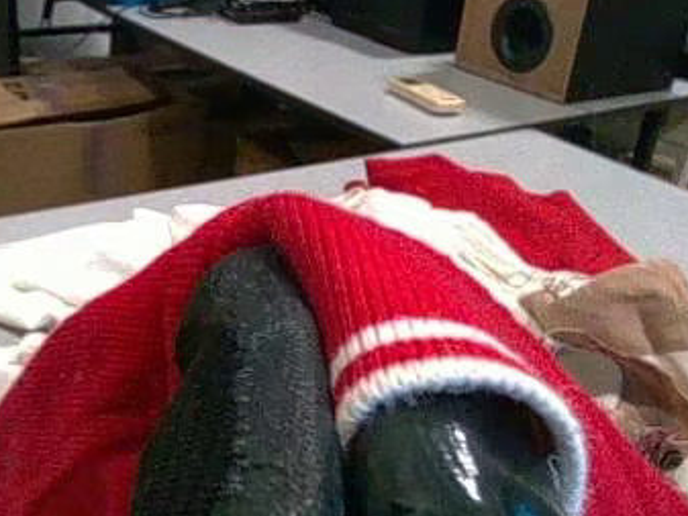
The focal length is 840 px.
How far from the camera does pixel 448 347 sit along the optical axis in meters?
0.068

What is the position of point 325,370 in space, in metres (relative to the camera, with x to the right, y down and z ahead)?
(-0.002, 0.009, 0.070)

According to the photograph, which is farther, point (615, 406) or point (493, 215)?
point (493, 215)

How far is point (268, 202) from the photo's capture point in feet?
0.305

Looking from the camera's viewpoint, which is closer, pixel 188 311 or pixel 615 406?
pixel 188 311

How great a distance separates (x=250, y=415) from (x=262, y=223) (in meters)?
0.034

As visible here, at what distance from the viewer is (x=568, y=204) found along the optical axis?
849 millimetres

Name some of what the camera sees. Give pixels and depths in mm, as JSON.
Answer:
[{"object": "red collar", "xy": [401, 323], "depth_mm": 70}]

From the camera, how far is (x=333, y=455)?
0.062m

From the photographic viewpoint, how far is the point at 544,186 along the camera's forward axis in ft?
2.968

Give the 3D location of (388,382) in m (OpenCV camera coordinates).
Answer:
(0.003, 0.010, 0.066)

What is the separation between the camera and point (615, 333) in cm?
44.6

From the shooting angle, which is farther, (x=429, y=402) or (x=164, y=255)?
(x=164, y=255)

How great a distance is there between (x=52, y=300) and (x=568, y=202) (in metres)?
0.519

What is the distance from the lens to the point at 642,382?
0.436 meters

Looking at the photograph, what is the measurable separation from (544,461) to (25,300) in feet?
1.781

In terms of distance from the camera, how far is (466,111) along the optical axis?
43.21 inches
